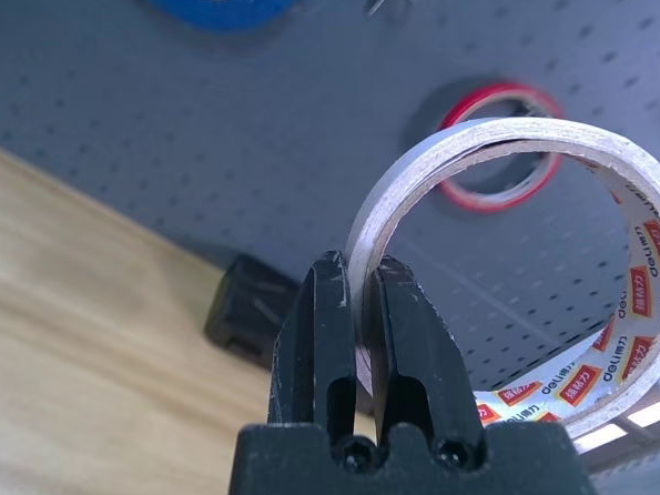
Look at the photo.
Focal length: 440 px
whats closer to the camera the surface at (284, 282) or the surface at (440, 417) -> the surface at (440, 417)
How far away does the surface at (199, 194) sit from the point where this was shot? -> 0.340 meters
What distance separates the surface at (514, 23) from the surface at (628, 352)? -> 0.216 meters
